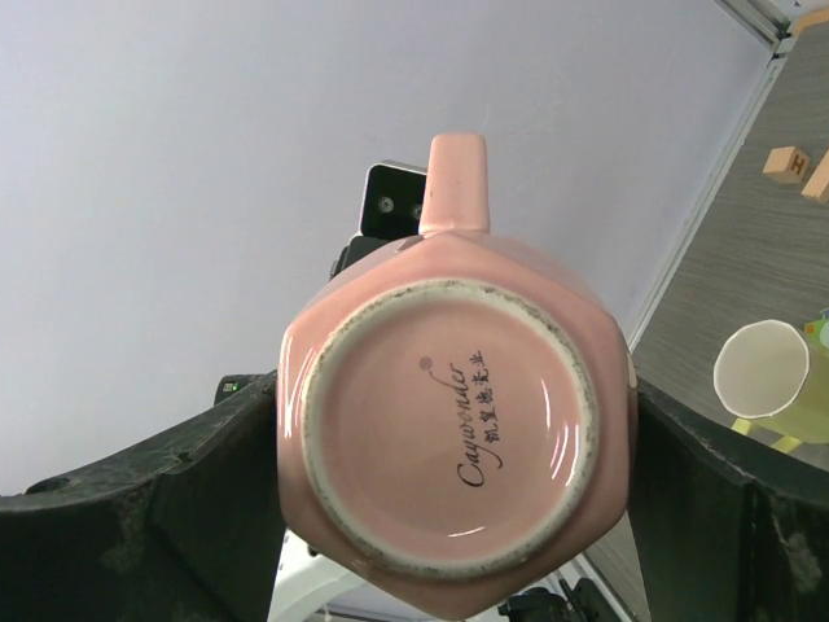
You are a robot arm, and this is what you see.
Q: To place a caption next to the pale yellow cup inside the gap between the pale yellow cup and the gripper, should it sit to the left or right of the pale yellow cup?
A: left
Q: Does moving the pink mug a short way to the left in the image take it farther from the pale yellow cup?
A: yes
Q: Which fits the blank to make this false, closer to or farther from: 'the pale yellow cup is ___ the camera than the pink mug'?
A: closer to
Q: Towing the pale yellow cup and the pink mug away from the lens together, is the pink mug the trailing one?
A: yes
